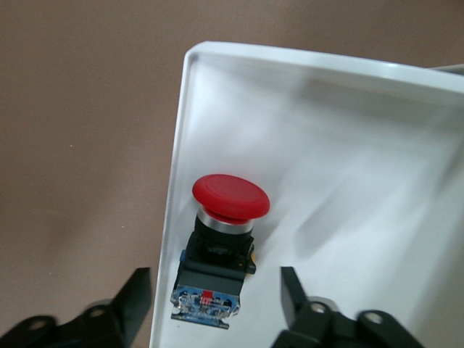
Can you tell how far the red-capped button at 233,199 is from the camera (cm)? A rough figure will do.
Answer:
13 cm.
